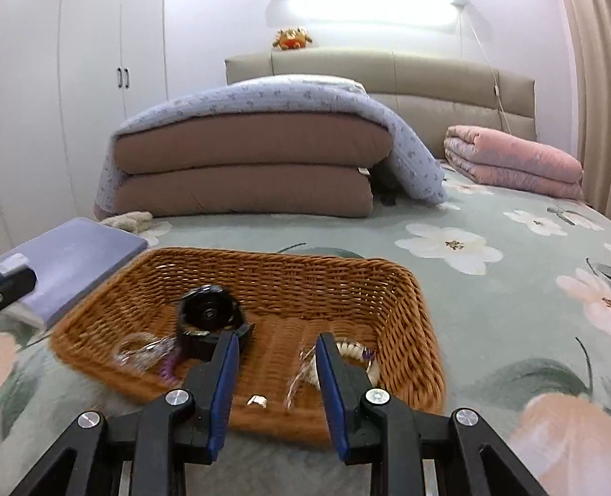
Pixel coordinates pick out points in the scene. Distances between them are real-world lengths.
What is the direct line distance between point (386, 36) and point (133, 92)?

~1540 millimeters

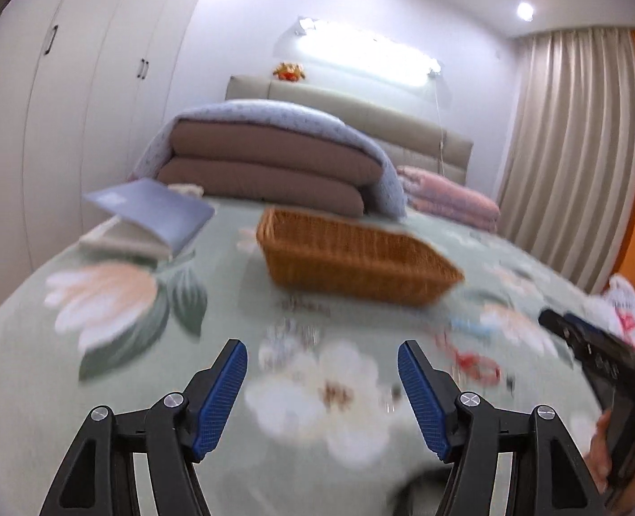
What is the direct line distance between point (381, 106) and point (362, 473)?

~2021 millimeters

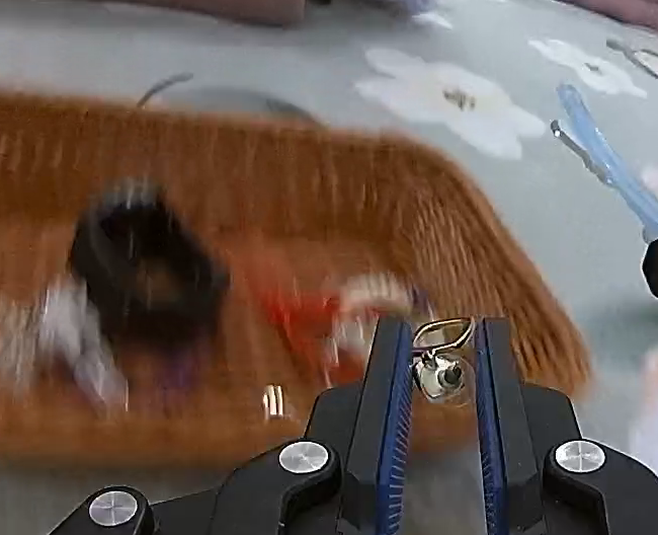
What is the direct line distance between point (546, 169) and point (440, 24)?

~366 millimeters

